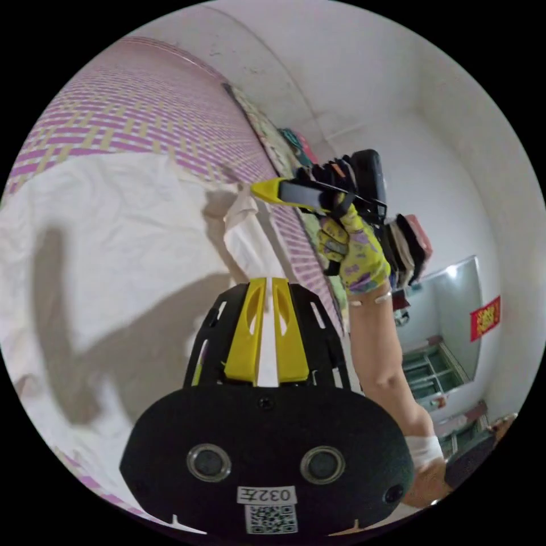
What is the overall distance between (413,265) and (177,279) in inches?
30.38

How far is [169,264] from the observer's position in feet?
0.413

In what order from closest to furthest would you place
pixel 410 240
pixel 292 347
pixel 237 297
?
pixel 292 347 < pixel 237 297 < pixel 410 240

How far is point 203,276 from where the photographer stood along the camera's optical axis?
15.6cm

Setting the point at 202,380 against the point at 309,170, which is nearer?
the point at 202,380

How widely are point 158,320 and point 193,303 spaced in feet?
0.122

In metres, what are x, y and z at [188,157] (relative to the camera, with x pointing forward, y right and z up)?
(0.192, -0.141, 0.198)

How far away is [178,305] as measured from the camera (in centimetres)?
12.2

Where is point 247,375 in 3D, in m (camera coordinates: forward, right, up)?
(0.060, -0.012, -0.041)

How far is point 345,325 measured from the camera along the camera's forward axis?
0.611 metres

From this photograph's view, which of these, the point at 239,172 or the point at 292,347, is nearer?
the point at 292,347

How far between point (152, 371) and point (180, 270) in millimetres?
91

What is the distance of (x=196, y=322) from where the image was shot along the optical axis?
0.130m

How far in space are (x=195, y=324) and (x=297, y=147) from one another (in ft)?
6.271

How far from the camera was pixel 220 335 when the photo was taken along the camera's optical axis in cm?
7.5

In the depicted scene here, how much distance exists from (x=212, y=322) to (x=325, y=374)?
0.209 ft

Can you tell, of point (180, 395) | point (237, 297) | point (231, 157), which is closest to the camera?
point (180, 395)

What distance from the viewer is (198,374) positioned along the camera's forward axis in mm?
59

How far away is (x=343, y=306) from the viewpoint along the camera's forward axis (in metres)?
0.616

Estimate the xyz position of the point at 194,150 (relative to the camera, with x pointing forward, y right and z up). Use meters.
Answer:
(0.209, -0.146, 0.232)

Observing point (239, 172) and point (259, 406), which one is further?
point (239, 172)

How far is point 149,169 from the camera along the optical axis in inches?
4.99
